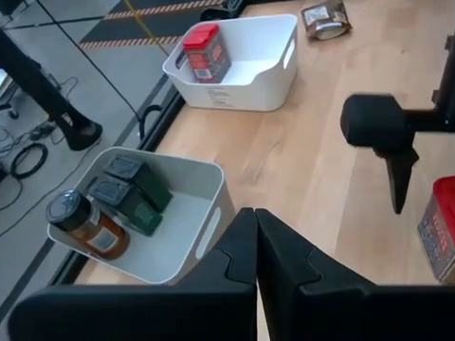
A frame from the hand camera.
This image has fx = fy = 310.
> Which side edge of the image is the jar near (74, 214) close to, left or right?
Left
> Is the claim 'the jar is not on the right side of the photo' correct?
Yes
